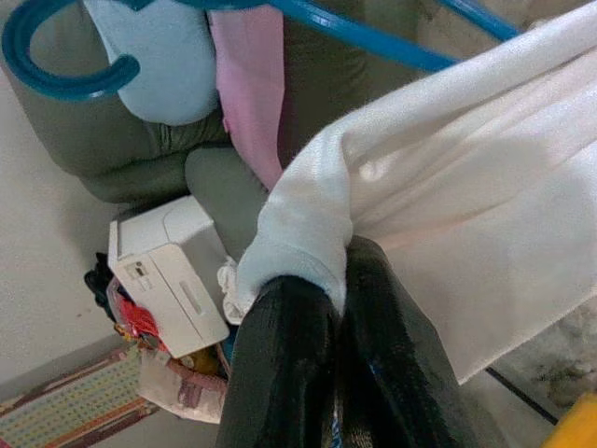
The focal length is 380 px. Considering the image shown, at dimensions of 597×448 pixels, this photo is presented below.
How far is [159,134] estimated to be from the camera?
3.321 ft

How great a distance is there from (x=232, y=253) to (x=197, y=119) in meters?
0.363

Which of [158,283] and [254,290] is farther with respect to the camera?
[158,283]

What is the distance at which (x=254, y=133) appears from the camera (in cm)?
87.0

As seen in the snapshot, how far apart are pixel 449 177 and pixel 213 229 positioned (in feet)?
3.164

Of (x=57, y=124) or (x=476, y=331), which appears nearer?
(x=476, y=331)

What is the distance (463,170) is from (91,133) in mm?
1036

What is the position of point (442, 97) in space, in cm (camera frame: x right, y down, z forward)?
(3.4, -3.1, 9.1)

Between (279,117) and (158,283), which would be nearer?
(279,117)

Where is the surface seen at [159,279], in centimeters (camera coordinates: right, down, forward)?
(-38.2, 14.9, 100.8)

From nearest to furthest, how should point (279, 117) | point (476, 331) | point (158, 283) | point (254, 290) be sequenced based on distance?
point (254, 290)
point (476, 331)
point (279, 117)
point (158, 283)

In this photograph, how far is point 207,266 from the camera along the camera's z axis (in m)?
1.060

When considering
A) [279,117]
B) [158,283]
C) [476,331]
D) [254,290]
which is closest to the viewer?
[254,290]

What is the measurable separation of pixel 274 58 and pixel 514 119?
670mm

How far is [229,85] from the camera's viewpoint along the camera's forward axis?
0.899 m

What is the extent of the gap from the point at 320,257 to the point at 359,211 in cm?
3.5

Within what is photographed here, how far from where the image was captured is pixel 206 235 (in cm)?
102.4

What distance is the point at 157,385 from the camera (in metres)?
1.145

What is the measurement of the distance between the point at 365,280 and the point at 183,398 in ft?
4.197

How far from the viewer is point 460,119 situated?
0.100 meters

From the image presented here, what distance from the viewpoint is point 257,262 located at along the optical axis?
0.073 meters

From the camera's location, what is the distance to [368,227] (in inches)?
4.08

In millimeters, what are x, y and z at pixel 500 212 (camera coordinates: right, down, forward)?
(57, -3, 107)
